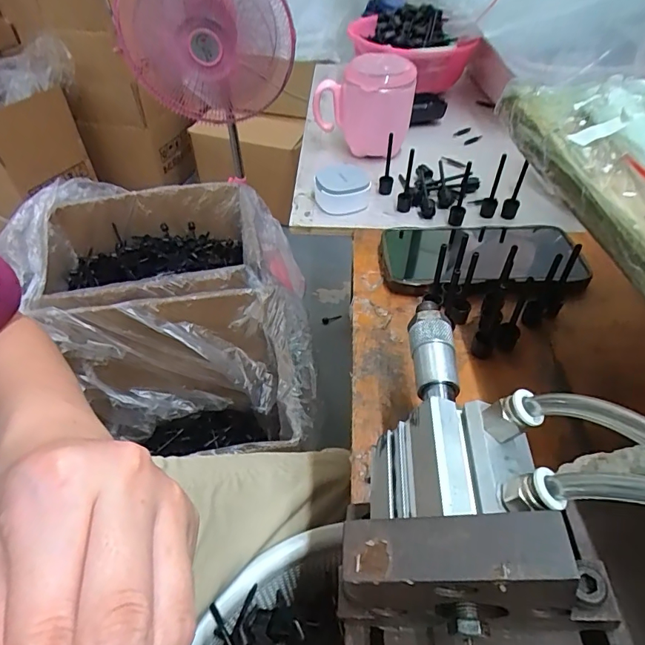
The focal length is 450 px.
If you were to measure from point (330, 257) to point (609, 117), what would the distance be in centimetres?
118.5

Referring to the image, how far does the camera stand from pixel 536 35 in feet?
1.380

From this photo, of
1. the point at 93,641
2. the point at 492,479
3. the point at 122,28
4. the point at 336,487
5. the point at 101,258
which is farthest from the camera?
the point at 101,258

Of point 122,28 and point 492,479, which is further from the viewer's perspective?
point 122,28

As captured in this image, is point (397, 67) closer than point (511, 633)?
No

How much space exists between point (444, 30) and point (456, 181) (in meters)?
0.282

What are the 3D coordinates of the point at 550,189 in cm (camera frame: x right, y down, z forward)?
(24.2, -14.1, 47.6)

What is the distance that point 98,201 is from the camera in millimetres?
992

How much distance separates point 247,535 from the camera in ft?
1.307

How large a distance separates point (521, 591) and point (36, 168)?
1.990 metres

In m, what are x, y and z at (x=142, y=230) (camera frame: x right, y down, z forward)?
(-0.419, -0.215, 1.045)

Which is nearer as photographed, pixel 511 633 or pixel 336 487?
pixel 511 633

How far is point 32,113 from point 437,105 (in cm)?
157.6

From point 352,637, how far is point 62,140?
1.863 meters

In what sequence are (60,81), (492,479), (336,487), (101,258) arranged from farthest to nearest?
(60,81) > (101,258) > (336,487) > (492,479)

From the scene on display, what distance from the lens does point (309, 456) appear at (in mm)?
486

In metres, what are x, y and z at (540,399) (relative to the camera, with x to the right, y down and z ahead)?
(0.080, 0.028, 0.166)

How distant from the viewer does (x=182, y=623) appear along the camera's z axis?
12.4 centimetres

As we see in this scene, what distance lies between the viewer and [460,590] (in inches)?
5.81

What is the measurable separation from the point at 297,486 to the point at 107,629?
34.8 cm

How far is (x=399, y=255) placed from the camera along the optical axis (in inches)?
20.06

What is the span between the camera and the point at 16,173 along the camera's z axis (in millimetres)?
1669

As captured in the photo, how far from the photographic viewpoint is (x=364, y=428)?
0.285 metres
